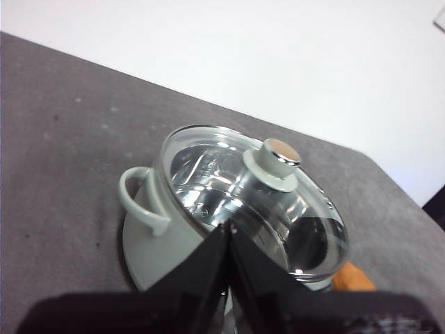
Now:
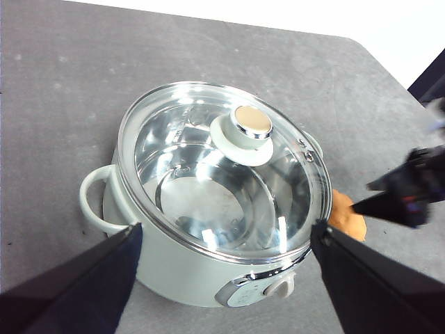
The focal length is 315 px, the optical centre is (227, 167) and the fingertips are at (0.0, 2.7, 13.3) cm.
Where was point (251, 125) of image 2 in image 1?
[282, 154]
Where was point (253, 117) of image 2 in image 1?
[284, 149]
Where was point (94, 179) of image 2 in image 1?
[133, 174]
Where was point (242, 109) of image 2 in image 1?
[275, 141]
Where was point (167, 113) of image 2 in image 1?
[203, 151]
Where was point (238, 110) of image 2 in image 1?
[272, 141]
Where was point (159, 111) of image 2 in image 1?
[197, 146]
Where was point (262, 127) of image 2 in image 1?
[291, 158]
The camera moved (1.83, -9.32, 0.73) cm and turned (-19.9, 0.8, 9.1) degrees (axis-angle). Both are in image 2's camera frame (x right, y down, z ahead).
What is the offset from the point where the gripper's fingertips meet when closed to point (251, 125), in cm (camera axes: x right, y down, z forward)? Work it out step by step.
Match in image 1: (282, 154)
Lens distortion: small
With the camera's turn undone = (282, 154) rotated by (19.9, -0.8, -9.1) degrees = (270, 29)
Parallax in y = 29 - 125 = -96 px
Pixels from centre = 29 - 167 = -138 px
Depth = (focal length * move down - pixels from centre * move ahead) / parallax = (315 * (-9.32) - (-138) * 0.73) / (-96) = (-2935.8 - (-100.74)) / (-96) = -2835.06 / (-96) = 29.5 cm
Right of the camera = (x - centre x) * depth / focal length = (251 - 227) * 29.5 / 315 = 2.2 cm
Down from the camera = (y - centre y) * depth / focal length = (125 - 167) * 29.5 / 315 = -3.9 cm
Offset = (right, down, depth) - fingertips = (2.2, -3.9, 29.5) - (0.0, 2.7, 13.3) = (2.2, -6.6, 16.2) cm
Between the fingers? no
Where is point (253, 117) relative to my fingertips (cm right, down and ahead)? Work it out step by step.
Match in image 1: (284, 149)
Lens distortion: small
With the camera's turn undone = (284, 149) rotated by (19.9, -0.8, -9.1) degrees = (271, 23)
Parallax in y = 23 - 117 = -94 px
Pixels from centre = 23 - 167 = -144 px
Depth = (focal length * move down - pixels from centre * move ahead) / parallax = (315 * (-9.32) - (-144) * 0.73) / (-94) = (-2935.8 - (-105.12)) / (-94) = -2830.68 / (-94) = 30.1 cm
Right of the camera = (x - centre x) * depth / focal length = (253 - 227) * 30.1 / 315 = 2.5 cm
Down from the camera = (y - centre y) * depth / focal length = (117 - 167) * 30.1 / 315 = -4.8 cm
Offset = (right, down, depth) - fingertips = (2.5, -4.8, 30.1) - (0.0, 2.7, 13.3) = (2.5, -7.5, 16.8) cm
Between the fingers? no
